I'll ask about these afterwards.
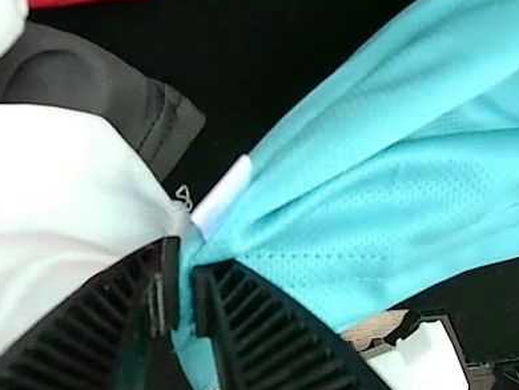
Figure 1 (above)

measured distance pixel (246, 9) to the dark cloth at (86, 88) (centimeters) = 5.0
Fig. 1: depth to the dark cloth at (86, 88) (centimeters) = 15.6
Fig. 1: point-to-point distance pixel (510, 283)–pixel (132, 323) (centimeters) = 21.5
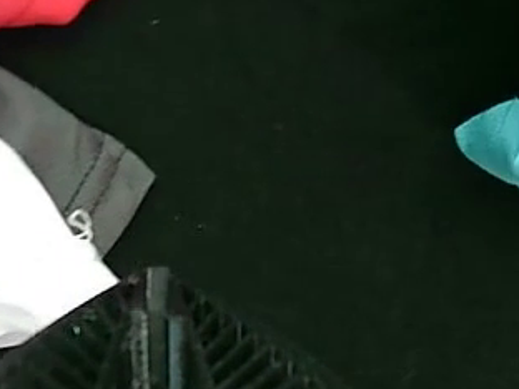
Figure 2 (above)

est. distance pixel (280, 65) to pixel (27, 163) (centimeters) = 6.6
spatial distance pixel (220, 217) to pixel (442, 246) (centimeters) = 6.3
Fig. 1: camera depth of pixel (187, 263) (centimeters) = 13.5
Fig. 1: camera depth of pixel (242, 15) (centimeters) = 16.9
